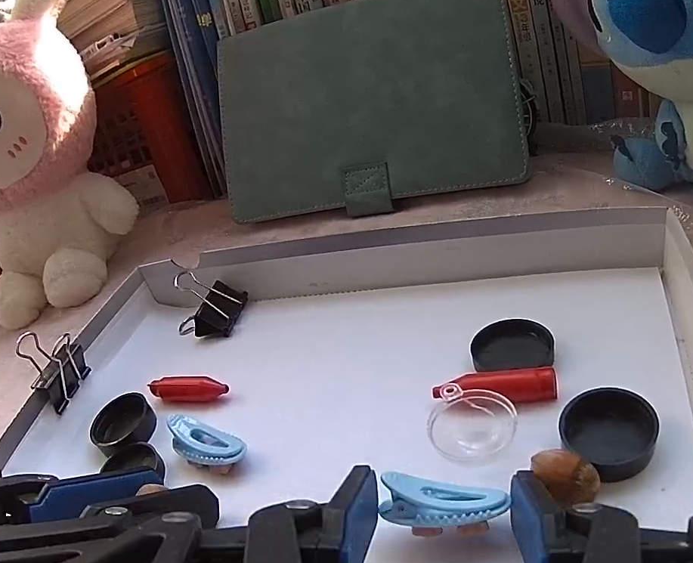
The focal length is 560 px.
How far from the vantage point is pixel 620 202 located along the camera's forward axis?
0.993 feet

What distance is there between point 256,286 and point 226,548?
0.766 ft

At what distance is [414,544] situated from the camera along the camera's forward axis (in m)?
0.164

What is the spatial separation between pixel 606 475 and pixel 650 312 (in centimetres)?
9.0

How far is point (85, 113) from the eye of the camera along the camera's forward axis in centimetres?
38.3

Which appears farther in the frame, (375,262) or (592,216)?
(375,262)

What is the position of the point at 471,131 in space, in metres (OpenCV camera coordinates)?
(0.077, -0.097, 0.344)

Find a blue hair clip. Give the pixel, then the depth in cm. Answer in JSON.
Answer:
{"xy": [443, 504], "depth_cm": 13.4}

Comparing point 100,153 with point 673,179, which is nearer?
point 673,179

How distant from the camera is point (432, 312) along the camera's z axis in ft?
0.850

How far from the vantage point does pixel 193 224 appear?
17.73 inches

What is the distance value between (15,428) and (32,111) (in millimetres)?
231

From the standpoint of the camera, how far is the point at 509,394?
19.6 centimetres

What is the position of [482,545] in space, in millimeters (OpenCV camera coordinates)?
(40, 81, 155)

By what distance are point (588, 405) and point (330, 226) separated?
0.239 meters

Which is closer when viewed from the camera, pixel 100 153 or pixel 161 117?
pixel 161 117

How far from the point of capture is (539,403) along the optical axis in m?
0.195

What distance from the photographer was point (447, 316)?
0.253 meters
